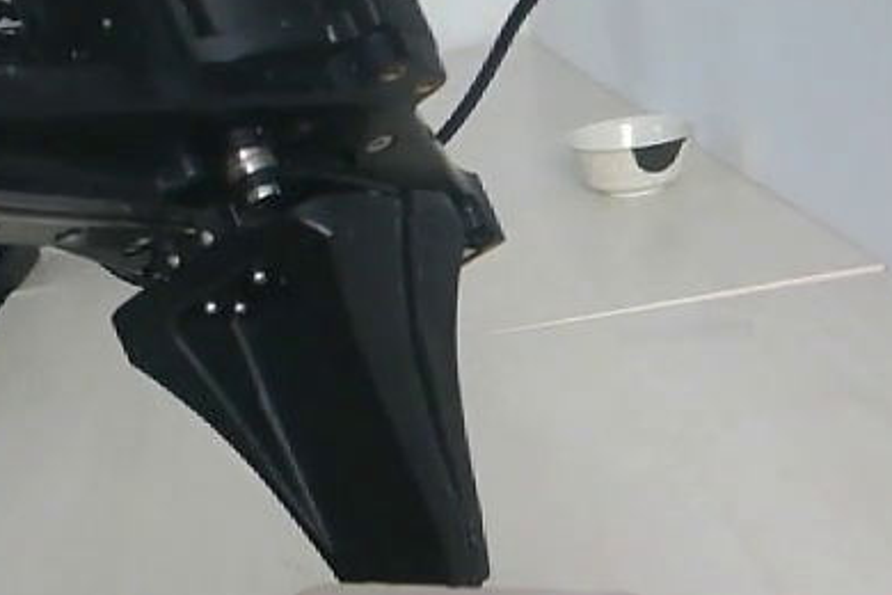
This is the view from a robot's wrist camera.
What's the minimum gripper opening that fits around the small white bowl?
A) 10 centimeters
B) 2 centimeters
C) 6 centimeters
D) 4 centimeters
A
